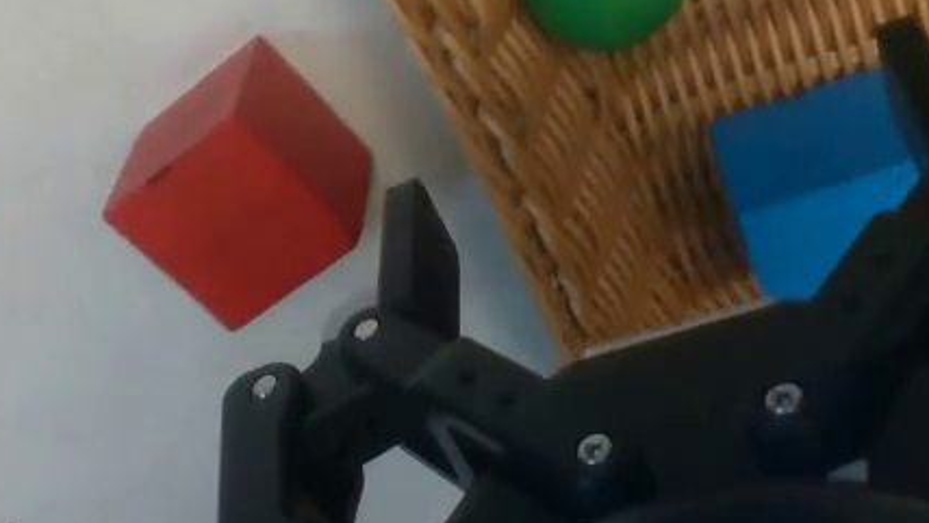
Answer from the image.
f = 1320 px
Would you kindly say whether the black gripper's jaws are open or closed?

Open

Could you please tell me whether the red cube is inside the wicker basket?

No, it's outside the basket.

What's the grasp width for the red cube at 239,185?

approx. 6.7 cm

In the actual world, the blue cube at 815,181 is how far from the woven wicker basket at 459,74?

approx. 9.2 cm

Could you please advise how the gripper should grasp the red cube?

Grip two opposite faces firmly.

